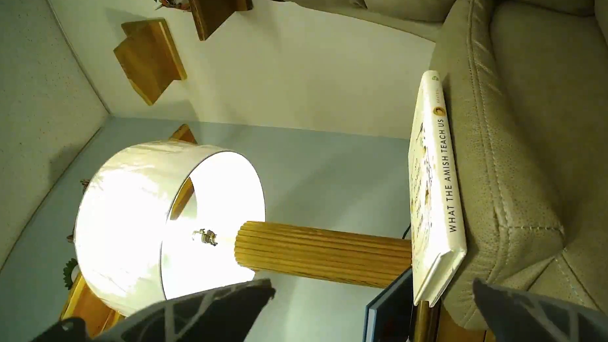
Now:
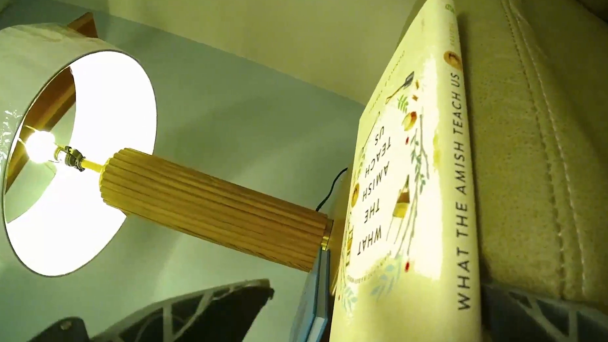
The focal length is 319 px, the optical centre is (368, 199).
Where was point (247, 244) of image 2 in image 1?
[353, 274]
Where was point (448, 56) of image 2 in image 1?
[435, 110]
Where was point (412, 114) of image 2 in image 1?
[424, 147]
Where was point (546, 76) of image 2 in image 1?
[490, 103]
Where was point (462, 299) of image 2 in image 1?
[451, 227]
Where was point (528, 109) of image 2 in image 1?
[476, 127]
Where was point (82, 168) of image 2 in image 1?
[215, 242]
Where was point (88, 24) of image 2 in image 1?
[186, 133]
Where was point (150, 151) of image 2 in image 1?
[264, 219]
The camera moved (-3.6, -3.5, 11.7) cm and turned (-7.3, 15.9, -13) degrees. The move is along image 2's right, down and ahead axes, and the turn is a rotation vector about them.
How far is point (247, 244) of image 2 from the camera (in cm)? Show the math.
Match in image 1: (353, 274)
Lens distortion: small
With the camera's turn undone = (353, 274) rotated by (7.3, -15.9, 13) degrees = (250, 220)
Disparity in y = 220 - 244 = -24 px
Pixels from centre = 220 - 199 = 21 px
Depth = (focal length * move down - pixels from centre * move ahead) / disparity = (319 * (-3.5) - 21 * 11.7) / (-24) = (-1116.5 - 245.7) / (-24) = -1362.2 / (-24) = 56.8 cm
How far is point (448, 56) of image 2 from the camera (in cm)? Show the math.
Match in image 1: (435, 110)
Lens distortion: small
With the camera's turn undone = (435, 110) rotated by (7.3, -15.9, 13) degrees = (370, 76)
Disparity in x = 370 - 448 = -78 px
Pixels from centre = 370 - 368 = 2 px
Depth = (focal length * move right - pixels from centre * move ahead) / disparity = (319 * (-3.6) - 2 * 11.7) / (-78) = (-1148.4 - 23.4) / (-78) = -1171.8 / (-78) = 15.0 cm
